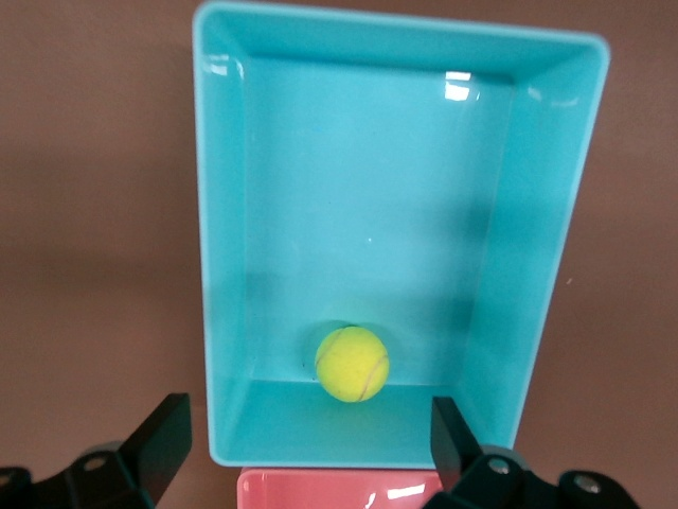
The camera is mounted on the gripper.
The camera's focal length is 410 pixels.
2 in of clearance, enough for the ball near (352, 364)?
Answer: no
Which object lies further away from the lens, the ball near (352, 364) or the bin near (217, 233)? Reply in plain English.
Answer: The more distant is the ball.
